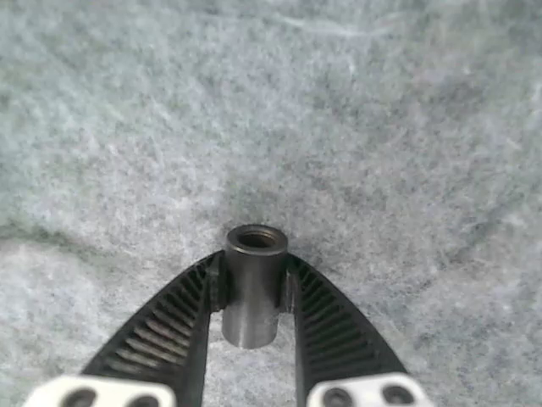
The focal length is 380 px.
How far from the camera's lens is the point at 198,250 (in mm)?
118

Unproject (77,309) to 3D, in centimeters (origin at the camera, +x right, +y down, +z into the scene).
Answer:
(-6.7, 3.5, 12.7)

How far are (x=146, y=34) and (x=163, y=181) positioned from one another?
0.039m

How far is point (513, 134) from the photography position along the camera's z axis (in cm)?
10.4

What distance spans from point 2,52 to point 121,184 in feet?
0.146

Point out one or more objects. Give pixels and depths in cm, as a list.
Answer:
- black sleeve (255, 288): 10.8 cm

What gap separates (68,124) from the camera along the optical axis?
105 millimetres

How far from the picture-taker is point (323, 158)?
10.7cm

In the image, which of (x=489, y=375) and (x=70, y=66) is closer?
(x=70, y=66)

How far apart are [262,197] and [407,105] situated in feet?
0.154

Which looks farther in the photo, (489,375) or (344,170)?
(489,375)

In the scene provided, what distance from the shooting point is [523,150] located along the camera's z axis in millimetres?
105

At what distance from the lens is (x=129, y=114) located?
10.3 centimetres

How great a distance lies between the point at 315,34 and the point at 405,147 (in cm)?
3.8

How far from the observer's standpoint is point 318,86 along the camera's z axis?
10.0 centimetres

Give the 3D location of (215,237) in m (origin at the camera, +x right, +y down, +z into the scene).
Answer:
(-0.019, 0.010, 0.117)

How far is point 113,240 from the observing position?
117 millimetres
